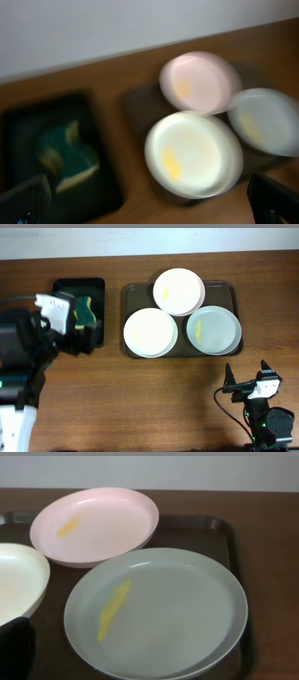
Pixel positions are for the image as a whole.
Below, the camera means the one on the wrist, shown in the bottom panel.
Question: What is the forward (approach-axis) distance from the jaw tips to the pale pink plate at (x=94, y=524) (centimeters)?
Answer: 35.9 centimeters

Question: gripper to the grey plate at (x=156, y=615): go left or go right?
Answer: left

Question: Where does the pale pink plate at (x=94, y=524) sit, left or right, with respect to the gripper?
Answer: left

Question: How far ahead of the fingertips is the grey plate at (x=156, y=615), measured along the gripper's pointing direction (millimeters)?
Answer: 181 millimeters

